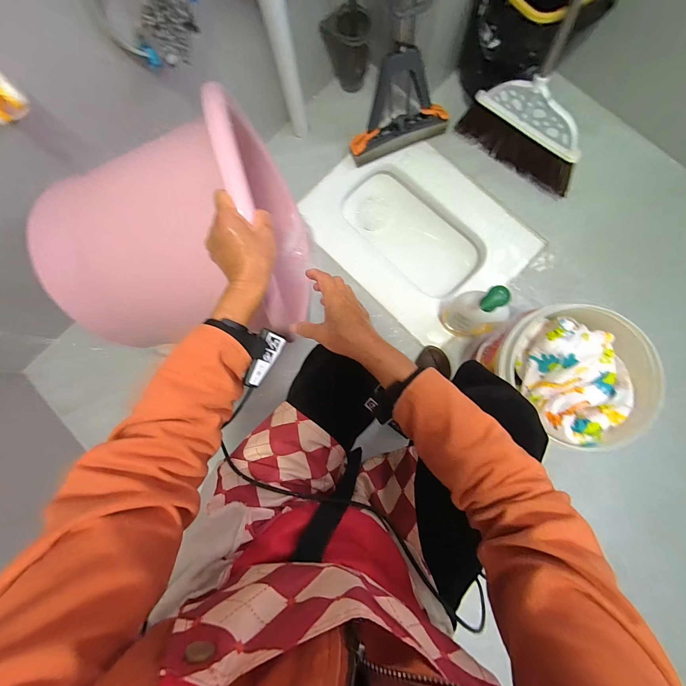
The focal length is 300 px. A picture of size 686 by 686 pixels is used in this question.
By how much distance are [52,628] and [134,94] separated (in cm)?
86.3

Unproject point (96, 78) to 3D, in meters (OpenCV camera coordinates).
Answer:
(-0.475, -0.509, 0.574)

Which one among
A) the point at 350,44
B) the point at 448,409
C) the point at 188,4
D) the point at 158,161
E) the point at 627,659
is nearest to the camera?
the point at 627,659

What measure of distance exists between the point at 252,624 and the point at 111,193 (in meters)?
0.728

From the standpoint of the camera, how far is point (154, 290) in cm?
69.2

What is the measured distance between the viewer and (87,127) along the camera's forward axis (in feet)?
1.949

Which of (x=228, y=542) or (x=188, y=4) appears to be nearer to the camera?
(x=228, y=542)

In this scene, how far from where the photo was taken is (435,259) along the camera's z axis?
93.3 centimetres

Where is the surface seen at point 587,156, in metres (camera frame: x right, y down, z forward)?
(0.730, -0.557, 0.892)

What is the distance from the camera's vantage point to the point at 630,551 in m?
0.982

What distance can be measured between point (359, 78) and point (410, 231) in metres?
0.460

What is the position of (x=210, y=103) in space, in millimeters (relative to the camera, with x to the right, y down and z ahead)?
(-157, -285, 354)

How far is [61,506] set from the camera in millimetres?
214

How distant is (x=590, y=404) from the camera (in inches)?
21.20

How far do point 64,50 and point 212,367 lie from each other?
0.699 meters

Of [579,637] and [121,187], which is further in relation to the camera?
[121,187]

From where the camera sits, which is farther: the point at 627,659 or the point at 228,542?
the point at 228,542

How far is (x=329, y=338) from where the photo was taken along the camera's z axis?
349 millimetres

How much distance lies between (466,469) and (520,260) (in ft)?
2.504

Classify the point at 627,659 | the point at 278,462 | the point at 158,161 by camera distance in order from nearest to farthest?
1. the point at 627,659
2. the point at 278,462
3. the point at 158,161

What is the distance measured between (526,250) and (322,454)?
79.6cm

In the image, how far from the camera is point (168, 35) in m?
0.532

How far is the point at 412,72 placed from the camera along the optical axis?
0.739m
